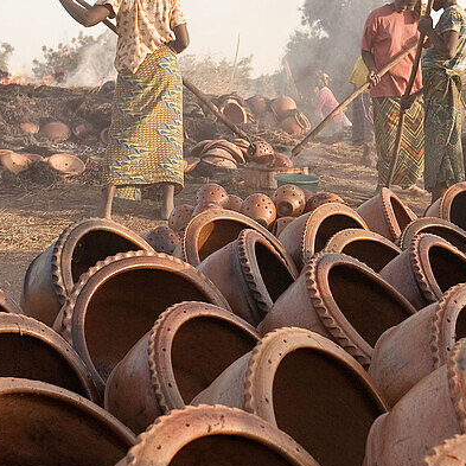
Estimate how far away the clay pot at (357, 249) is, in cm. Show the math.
Edge pixels: (332, 235), (393, 259)
Actual size ≈ 32.0 cm
Size in pixels = √((393 − 332)² + (259 − 235)²) = 66 px
Focal length ≈ 750 px
Distance from the camera = focal length × actual size / size in pixels = 750 × 32.0 / 66 = 363.6 cm
